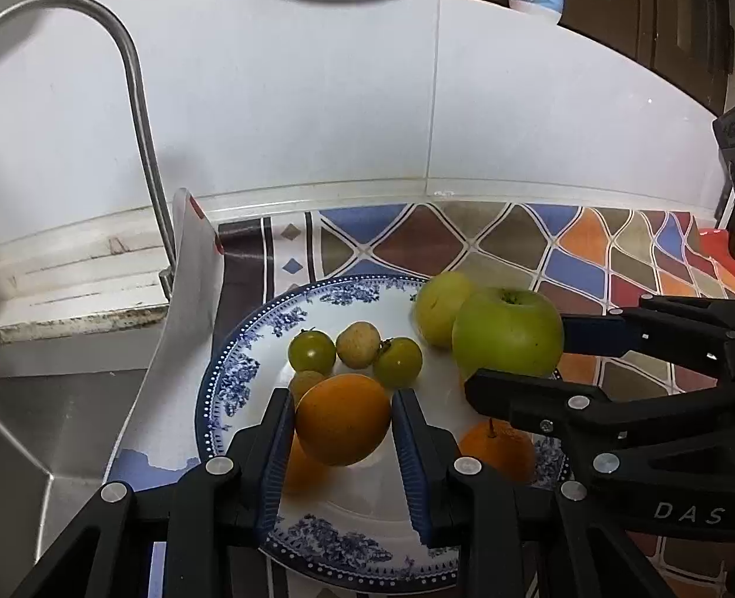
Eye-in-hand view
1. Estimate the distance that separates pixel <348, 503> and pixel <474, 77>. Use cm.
Roughly 34.5 cm.
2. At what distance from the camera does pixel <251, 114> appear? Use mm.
Roughly 260 mm.
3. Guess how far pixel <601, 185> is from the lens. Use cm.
Roughly 38.6 cm.
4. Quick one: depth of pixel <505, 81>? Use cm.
Roughly 28.5 cm.
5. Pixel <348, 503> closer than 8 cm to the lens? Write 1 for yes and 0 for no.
0
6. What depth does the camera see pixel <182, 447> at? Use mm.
Roughly 164 mm.
